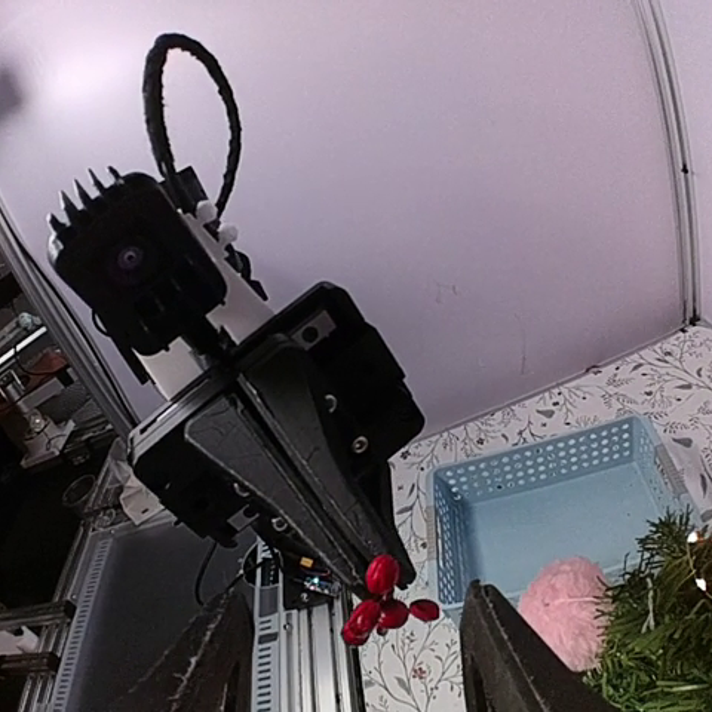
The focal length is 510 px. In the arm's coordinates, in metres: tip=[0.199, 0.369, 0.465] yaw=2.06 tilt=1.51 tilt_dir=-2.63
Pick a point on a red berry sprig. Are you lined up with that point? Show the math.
Red berry sprig: at (381, 614)
Where the gripper would land, going straight down: (371, 636)
Offset right in the picture ≈ 0.000 m
Offset up in the picture ≈ 0.011 m
Picture right, in the arm's axes = (cos(yaw), sin(yaw)) = (cos(2.06), sin(2.06)) = (-0.470, 0.883)
Picture up, in the arm's axes = (-sin(yaw), cos(yaw)) = (-0.883, -0.470)
Move = offset right × picture right + offset up × picture up = 0.000 × (-0.470, 0.883) + 0.011 × (-0.883, -0.470) = (-0.010, -0.005) m
Goal = tip + move = (0.199, 0.369) + (-0.010, -0.005) = (0.189, 0.364) m
Length of the move = √((-0.010)² + (-0.005)²) = 0.011 m
Lined up (within 0.02 m)? 0.011 < 0.02, so yes
